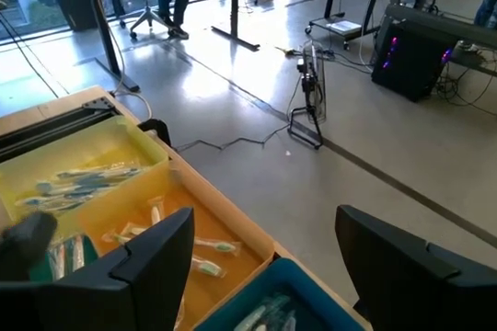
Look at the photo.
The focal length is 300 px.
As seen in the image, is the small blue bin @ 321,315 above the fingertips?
No.
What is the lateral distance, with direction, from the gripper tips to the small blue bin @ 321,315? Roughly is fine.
About 0.09 m right.
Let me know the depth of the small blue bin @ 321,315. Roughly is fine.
The camera is 0.39 m from the small blue bin @ 321,315.
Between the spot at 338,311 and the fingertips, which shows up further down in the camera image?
In the camera image, the spot at 338,311 appears further down.
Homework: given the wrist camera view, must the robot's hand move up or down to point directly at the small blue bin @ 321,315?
Go down.
